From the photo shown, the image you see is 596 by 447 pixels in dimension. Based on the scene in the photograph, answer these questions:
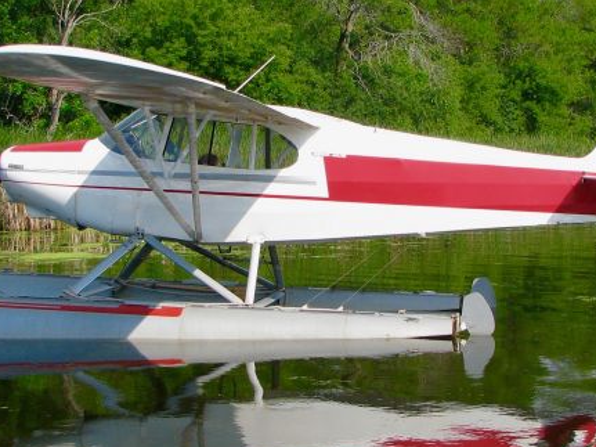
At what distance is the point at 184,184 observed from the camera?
10.6m

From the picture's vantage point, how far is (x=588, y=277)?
1460cm

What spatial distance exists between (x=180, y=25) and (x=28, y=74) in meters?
22.8

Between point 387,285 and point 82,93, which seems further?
point 387,285

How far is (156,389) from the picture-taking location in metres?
8.17

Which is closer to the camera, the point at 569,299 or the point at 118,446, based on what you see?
the point at 118,446

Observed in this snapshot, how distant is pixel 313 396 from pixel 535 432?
1.75m

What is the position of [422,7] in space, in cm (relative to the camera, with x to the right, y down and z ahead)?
(524, -908, 4657)

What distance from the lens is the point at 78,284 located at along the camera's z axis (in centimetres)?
1046

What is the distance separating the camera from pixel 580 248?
18911 mm

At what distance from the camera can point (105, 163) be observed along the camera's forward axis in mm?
10879

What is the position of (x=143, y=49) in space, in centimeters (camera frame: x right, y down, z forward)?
(-445, -501, 3197)

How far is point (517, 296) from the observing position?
41.8ft

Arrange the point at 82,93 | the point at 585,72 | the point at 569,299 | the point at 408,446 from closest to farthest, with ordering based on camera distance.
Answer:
1. the point at 408,446
2. the point at 82,93
3. the point at 569,299
4. the point at 585,72

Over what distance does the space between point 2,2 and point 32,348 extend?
1047 inches

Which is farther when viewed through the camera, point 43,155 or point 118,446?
point 43,155

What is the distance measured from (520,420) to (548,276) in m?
7.81

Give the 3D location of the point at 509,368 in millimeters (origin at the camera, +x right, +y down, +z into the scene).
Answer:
(1674, 1149, 8797)

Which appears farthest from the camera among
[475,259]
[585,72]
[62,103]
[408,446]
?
[585,72]

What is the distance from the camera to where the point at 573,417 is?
284 inches

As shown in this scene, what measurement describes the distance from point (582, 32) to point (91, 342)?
49802mm

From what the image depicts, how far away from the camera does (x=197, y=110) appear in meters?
10.5

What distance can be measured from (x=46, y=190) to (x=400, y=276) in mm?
5265
